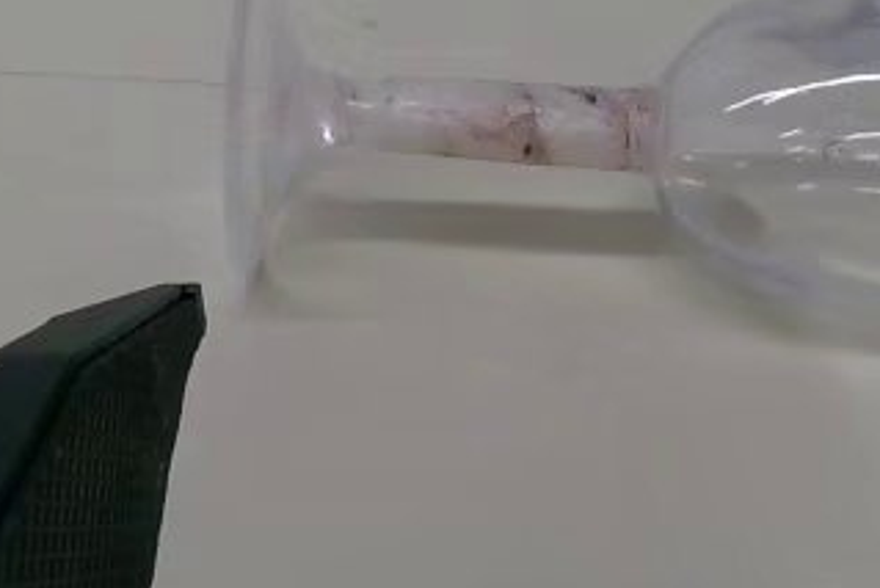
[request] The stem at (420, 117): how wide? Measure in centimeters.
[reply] 1.5
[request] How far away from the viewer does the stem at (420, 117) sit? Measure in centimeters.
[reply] 21.5
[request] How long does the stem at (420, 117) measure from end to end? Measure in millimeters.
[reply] 62
